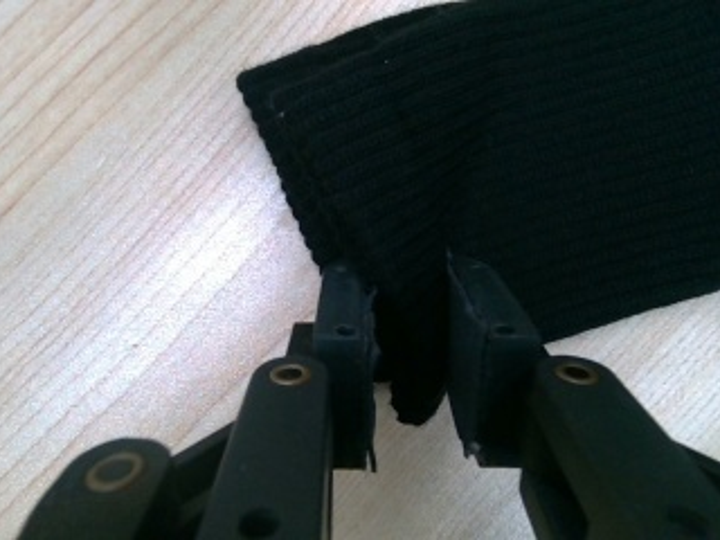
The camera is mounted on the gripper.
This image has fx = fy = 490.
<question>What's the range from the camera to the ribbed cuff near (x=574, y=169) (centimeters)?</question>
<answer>9.8 cm</answer>
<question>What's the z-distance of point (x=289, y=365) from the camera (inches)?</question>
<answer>2.8 in</answer>
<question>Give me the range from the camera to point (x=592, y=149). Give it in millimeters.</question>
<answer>98 mm</answer>
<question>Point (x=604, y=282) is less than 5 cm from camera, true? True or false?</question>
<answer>false</answer>
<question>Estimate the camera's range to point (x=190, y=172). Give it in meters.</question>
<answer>0.115 m</answer>
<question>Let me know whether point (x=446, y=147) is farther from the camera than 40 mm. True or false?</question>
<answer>true</answer>
